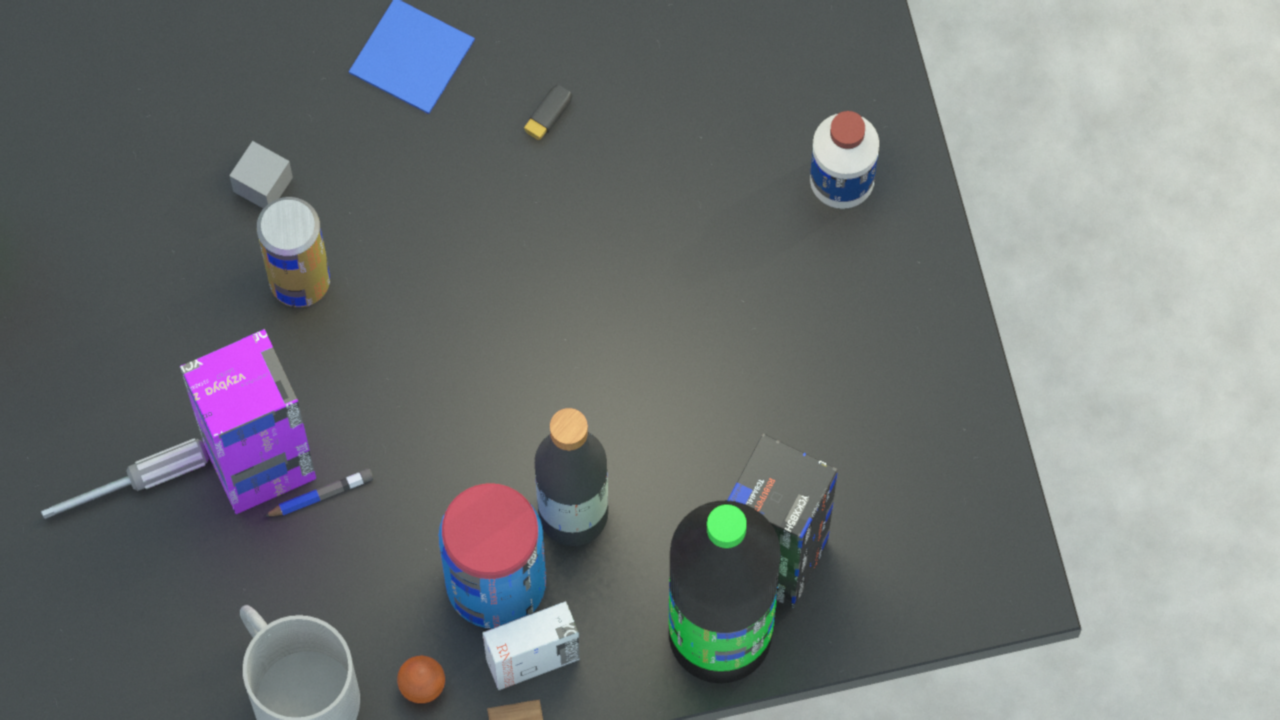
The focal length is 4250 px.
Verify: the box at (x=532, y=645) has smaller depth from the camera than the point at (x=877, y=689). Reply YES or NO.
Answer: YES
The can at (x=293, y=252) — depth?
Answer: The camera is 3.57 m from the can at (x=293, y=252).
The point at (x=305, y=620) is how far from the camera?
Answer: Its depth is about 3.49 m.
What is the direct line distance between the can at (x=293, y=252) and the screwdriver at (x=145, y=473)?
Answer: I'd say 0.23 m.
What distance separates the point at (x=252, y=338) from the camera?
Answer: 3.46 m from the camera.
Tell me the distance between the camera and the screwdriver at (x=145, y=473).
Answer: That's 3.62 m.
For this image, determine the depth of the point at (x=545, y=128).
Answer: I'd say 3.73 m.
If you measured straight from the point at (x=305, y=620) to the box at (x=532, y=645) with a ruler, what would you get?
Answer: roughly 0.19 m
